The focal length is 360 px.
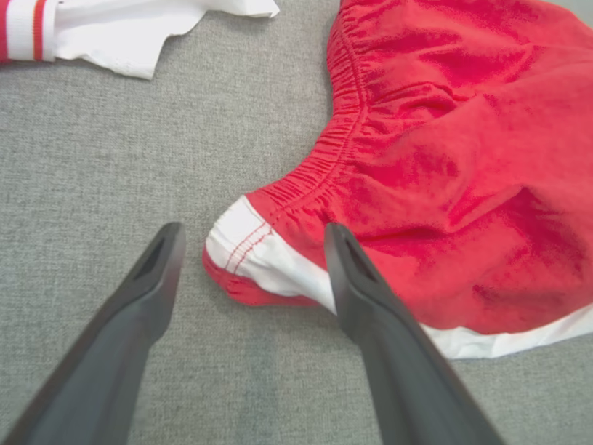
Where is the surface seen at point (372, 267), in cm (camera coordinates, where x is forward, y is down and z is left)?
(9.1, 1.1, -1.9)

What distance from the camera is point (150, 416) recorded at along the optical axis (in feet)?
0.38

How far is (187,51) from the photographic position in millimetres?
164

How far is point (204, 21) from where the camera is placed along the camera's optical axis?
17.4cm

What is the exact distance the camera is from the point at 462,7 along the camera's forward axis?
7.13 inches

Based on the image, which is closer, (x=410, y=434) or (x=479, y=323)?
(x=410, y=434)

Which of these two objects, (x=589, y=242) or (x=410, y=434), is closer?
(x=410, y=434)

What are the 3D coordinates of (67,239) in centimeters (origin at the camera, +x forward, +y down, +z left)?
(11.8, 0.6, 8.4)

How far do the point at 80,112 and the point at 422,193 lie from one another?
139mm

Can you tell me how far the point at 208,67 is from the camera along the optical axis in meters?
0.17

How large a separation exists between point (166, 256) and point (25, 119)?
9.6 cm

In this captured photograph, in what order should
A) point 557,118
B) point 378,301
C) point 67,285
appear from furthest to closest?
point 557,118 > point 67,285 > point 378,301

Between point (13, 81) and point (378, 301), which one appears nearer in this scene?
point (378, 301)

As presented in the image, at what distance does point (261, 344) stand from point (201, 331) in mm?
24

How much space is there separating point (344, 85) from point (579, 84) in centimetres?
9.5

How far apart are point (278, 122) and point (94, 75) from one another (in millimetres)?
86

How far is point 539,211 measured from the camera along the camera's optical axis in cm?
14.2

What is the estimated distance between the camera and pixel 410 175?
0.14m

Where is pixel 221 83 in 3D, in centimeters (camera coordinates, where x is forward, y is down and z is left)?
(16.5, -6.7, 3.6)

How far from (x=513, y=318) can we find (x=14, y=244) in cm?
19.4

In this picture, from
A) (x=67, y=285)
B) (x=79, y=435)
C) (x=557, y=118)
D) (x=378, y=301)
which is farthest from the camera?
(x=557, y=118)

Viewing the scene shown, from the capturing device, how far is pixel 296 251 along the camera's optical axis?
124 mm

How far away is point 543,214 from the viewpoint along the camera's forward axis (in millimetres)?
142
